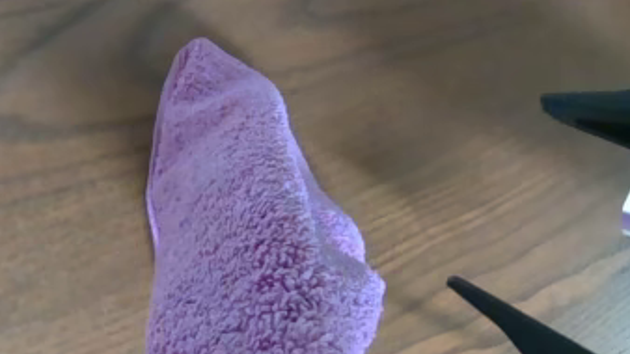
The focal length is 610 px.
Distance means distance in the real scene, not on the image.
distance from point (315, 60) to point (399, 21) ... 2.7 inches
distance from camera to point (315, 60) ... 14.9 inches
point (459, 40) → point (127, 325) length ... 11.1 inches
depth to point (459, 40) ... 16.5 inches
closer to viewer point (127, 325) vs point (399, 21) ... Point (127, 325)
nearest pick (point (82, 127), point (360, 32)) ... Point (82, 127)
